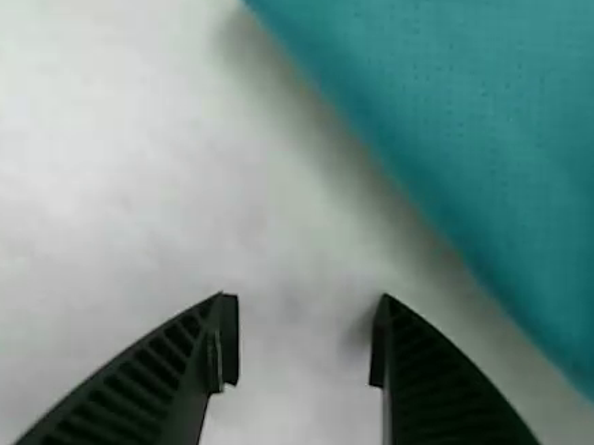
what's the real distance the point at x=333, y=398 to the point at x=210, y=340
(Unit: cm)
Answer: 3.4 cm
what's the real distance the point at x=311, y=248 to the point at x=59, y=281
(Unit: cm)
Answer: 5.4 cm
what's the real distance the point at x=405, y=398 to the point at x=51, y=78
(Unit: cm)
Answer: 8.9 cm
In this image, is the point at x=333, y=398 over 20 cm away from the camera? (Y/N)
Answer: N
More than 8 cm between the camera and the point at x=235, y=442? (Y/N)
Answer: Y
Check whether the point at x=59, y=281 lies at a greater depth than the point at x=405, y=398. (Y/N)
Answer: Y
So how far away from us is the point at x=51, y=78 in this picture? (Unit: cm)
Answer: 11.9 cm
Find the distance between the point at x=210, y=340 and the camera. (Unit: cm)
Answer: 11.9 cm
